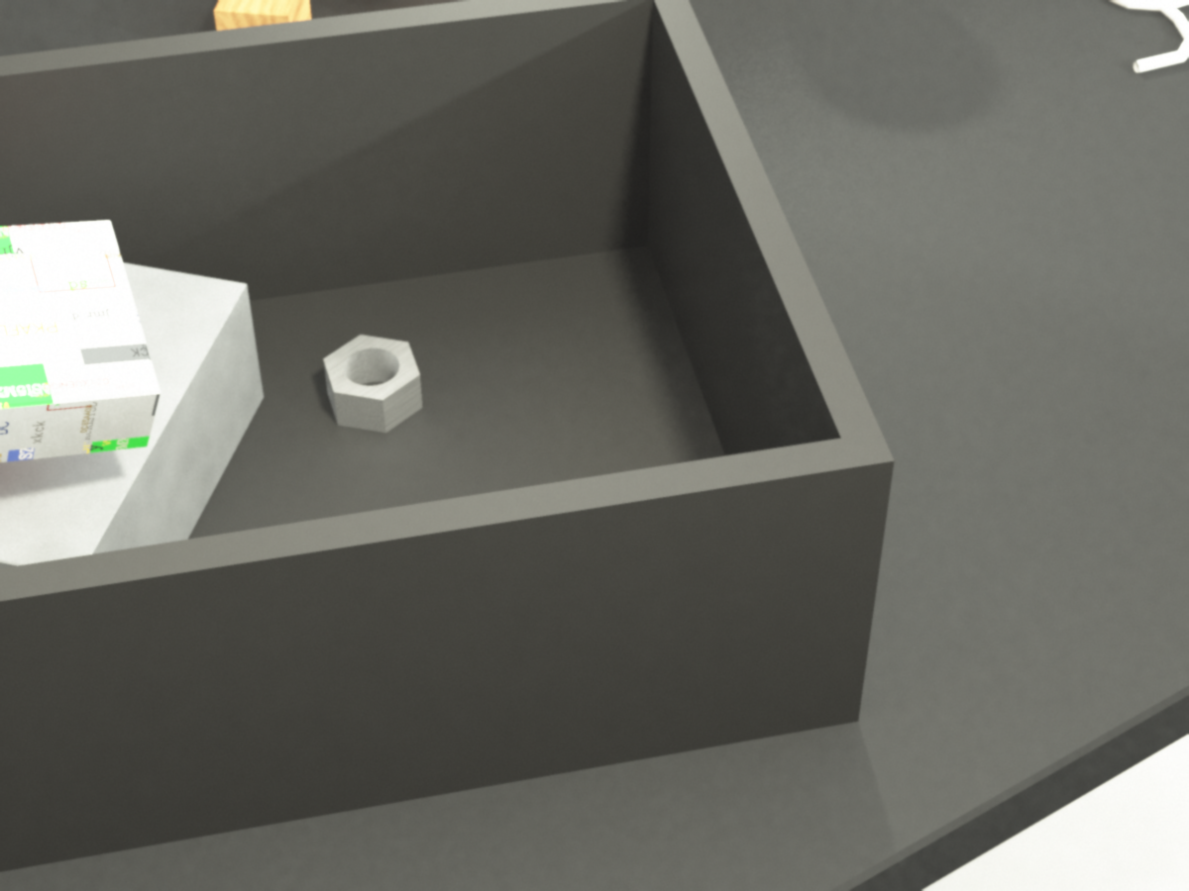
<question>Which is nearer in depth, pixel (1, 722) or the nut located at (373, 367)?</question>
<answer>Pixel (1, 722).</answer>
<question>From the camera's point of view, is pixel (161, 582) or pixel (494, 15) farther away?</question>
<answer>Pixel (494, 15).</answer>
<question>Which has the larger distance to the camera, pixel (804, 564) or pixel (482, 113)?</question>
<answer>Pixel (482, 113).</answer>
